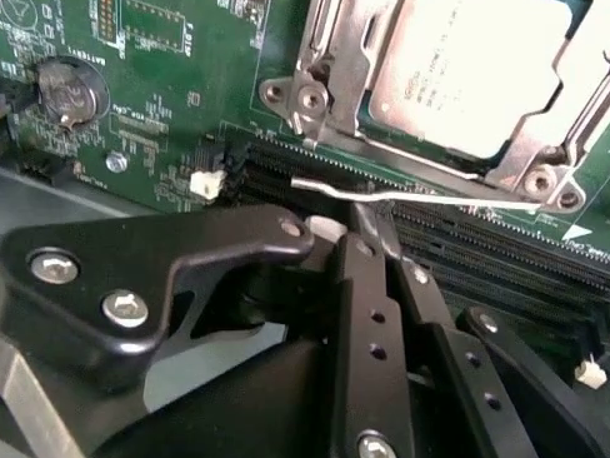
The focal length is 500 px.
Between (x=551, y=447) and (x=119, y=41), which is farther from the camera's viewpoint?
(x=119, y=41)

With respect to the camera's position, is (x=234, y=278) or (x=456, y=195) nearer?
(x=234, y=278)

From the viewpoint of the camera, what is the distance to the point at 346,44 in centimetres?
13.0

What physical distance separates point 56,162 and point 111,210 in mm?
27

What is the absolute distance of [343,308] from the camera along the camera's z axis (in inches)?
3.60

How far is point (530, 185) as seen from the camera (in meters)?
0.14

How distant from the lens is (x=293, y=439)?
68mm

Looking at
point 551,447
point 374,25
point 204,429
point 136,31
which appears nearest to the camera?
point 204,429

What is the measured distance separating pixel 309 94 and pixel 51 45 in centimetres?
8.8

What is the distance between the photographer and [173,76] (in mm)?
158

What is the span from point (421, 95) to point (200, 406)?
0.10 m

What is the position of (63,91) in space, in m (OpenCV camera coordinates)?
(-0.079, -0.045, 0.165)

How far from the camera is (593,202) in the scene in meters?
0.14

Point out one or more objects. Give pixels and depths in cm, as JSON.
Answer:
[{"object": "thin silver locking lever", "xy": [463, 200], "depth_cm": 15.3}, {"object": "cpu cover", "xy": [344, 49], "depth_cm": 13.1}, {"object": "coin battery", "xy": [66, 90], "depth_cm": 16.4}]

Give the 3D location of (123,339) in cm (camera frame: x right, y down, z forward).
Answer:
(-2.5, 1.5, 6.7)

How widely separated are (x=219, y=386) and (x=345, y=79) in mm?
93

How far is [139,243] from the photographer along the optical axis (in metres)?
0.09

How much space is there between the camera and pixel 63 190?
0.19 m
